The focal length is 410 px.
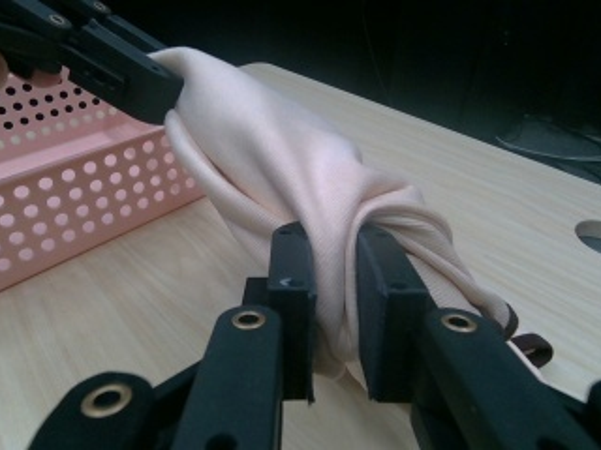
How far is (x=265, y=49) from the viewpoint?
56.46 inches

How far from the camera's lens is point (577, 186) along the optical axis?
40.4 centimetres

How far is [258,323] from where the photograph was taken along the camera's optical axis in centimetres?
6.3

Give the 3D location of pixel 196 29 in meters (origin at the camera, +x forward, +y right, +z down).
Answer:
(1.227, -0.318, -0.597)

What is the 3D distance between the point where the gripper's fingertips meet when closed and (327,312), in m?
0.025

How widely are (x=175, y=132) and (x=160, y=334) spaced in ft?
0.502

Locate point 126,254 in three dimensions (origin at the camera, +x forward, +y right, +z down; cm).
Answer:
(31.9, -13.8, 2.3)

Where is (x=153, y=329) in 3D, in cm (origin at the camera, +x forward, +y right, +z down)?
(26.4, -9.7, 6.8)

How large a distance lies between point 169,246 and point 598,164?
2.109 m

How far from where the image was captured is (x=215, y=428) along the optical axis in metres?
0.046

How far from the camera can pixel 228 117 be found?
5.39 inches

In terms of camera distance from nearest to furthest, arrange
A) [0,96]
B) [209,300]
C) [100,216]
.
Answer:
1. [209,300]
2. [100,216]
3. [0,96]

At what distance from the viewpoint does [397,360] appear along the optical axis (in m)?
0.073

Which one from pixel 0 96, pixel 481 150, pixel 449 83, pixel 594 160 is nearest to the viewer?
pixel 0 96

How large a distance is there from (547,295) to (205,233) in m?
0.262

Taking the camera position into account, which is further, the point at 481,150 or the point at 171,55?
the point at 481,150

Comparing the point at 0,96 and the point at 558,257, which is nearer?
the point at 558,257

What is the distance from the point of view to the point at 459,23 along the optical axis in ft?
4.600

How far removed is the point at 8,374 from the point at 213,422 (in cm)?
26.0

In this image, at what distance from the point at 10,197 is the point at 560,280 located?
0.385 m

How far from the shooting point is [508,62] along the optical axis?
1.579 metres

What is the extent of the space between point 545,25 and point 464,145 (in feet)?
5.067

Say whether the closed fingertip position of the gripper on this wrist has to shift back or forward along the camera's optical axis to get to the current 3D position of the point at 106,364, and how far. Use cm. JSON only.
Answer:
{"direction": "forward", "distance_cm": 13.0}

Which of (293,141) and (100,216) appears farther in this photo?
(100,216)

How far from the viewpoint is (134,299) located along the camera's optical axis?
0.283 meters

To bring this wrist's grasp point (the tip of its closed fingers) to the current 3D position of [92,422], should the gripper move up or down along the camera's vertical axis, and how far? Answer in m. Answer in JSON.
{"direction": "down", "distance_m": 0.018}

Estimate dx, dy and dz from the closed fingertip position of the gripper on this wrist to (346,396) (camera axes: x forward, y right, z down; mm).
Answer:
(118, 20, 90)
